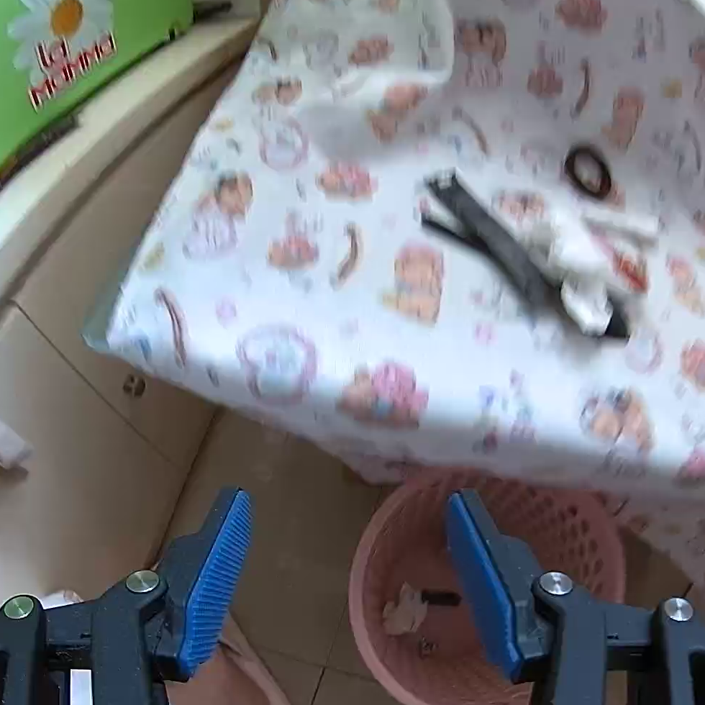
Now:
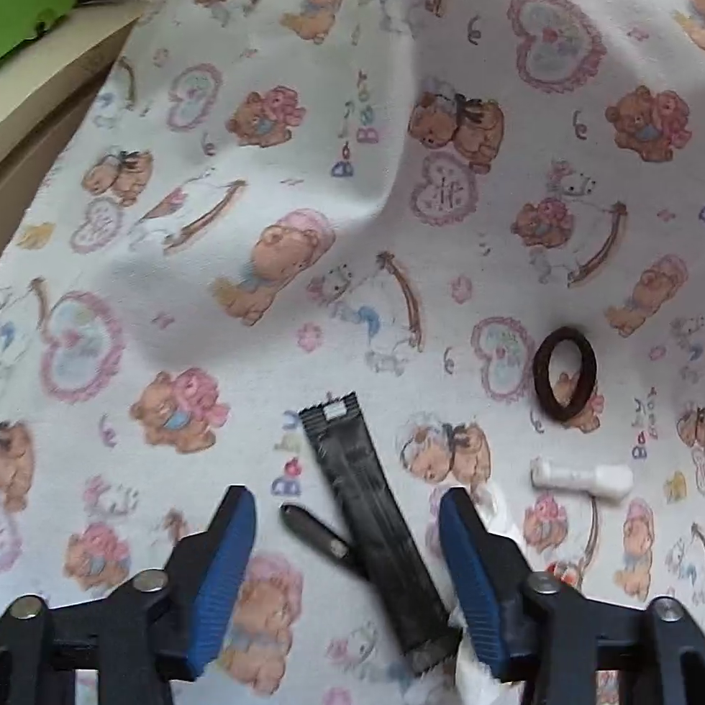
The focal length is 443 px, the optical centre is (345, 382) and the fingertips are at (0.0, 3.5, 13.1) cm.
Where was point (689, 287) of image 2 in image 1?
[649, 105]
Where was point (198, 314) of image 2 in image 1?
[356, 129]
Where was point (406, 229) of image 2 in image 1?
[466, 95]
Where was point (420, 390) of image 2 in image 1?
[495, 177]
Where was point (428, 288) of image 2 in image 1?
[487, 127]
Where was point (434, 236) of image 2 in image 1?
[483, 98]
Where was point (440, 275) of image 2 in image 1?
[493, 119]
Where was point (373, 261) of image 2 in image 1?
[450, 113]
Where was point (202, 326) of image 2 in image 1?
[357, 138]
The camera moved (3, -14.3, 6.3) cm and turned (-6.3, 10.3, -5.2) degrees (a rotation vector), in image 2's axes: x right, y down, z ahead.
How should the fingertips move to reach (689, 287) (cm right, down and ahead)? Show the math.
In image 1: (649, 105)
Lens distortion: too large to triangulate
Estimated depth ≈ 14.5 cm
Right of the camera ≈ 14.9 cm
Down from the camera ≈ -4.1 cm
Offset = (right, down, depth) - fingertips = (14.9, -4.1, 14.5) - (0.0, 3.5, 13.1) = (14.9, -7.6, 1.4) cm
Between the fingers? no
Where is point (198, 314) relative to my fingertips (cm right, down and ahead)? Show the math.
In image 1: (356, 129)
Lens distortion: too large to triangulate
Estimated depth ≈ 13.9 cm
Right of the camera ≈ -4.8 cm
Down from the camera ≈ -2.2 cm
Offset = (right, down, depth) - fingertips = (-4.8, -2.2, 13.9) - (0.0, 3.5, 13.1) = (-4.8, -5.7, 0.8) cm
Between the fingers? no
